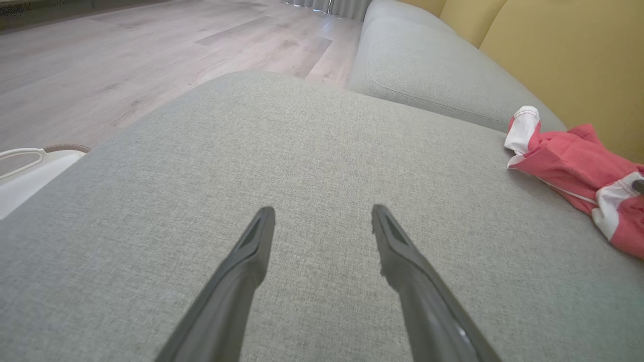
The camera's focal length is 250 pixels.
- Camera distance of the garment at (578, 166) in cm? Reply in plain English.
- The depth of the garment at (578, 166) is 22.4 centimeters.
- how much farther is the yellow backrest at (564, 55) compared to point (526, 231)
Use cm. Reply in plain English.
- Behind point (526, 231), at a greater camera distance, sits the yellow backrest at (564, 55), by 50.5 centimeters.
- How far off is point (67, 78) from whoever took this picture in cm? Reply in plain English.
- Point (67, 78) is at a depth of 92.2 centimeters.
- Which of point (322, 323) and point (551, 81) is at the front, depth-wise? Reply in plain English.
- In the depth comparison of point (322, 323) and point (551, 81), the closer one is point (322, 323).
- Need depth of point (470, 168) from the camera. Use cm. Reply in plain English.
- In this image, the depth of point (470, 168) is roughly 26.1 centimeters.
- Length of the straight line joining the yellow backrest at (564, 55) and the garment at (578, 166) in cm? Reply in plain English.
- The Euclidean distance from the yellow backrest at (564, 55) to the garment at (578, 166) measures 80.7 centimeters.
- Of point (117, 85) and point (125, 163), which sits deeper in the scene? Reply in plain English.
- Of the pair point (117, 85) and point (125, 163), the one farther out is point (117, 85).
